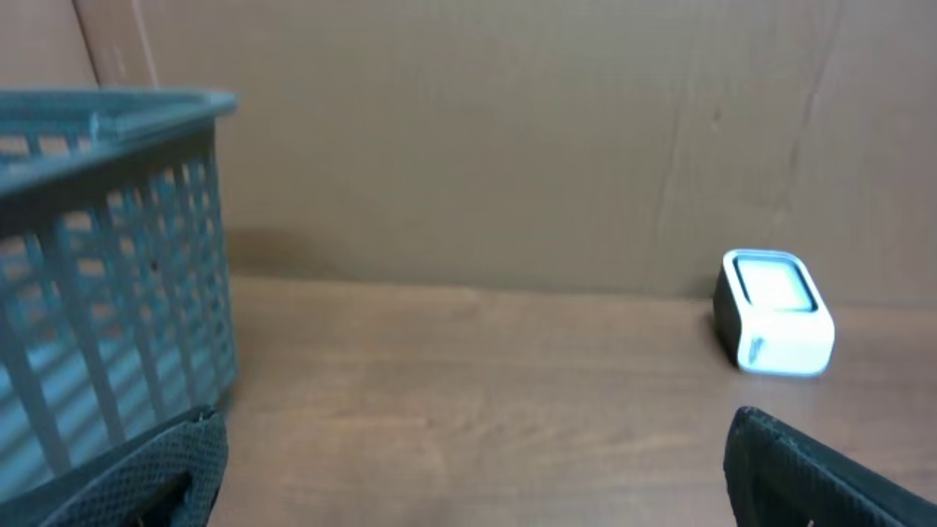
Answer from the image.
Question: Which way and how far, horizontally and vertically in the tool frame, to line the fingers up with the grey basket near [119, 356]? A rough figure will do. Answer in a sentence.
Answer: The sideways and vertical offset from the gripper's axis to the grey basket near [119, 356] is 0.21 m to the left and 0.10 m down.

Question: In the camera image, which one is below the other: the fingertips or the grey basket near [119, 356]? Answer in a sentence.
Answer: The fingertips appear below the grey basket near [119, 356] in the camera image.

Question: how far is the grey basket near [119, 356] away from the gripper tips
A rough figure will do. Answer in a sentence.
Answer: The gap between the jaw tips and the grey basket is about 0.28 m.

